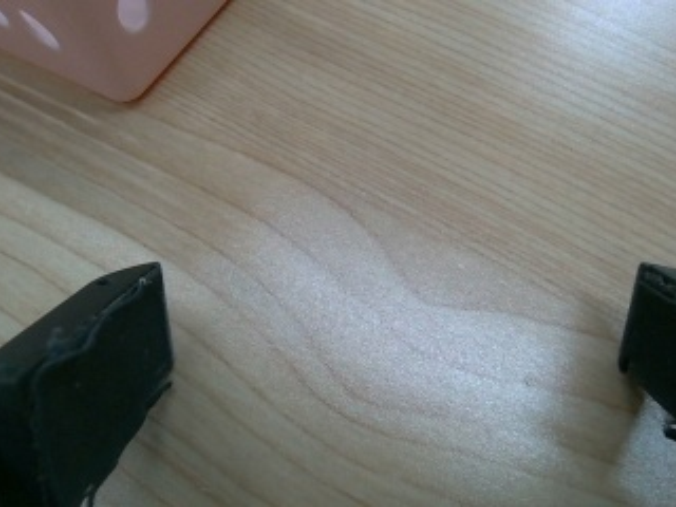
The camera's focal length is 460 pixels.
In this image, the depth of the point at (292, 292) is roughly 103 mm.
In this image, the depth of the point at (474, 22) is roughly 131 mm.
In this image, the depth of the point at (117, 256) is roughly 108 mm.
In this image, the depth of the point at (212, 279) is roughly 105 mm.
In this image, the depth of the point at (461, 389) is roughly 94 mm.
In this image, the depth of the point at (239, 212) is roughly 111 mm.
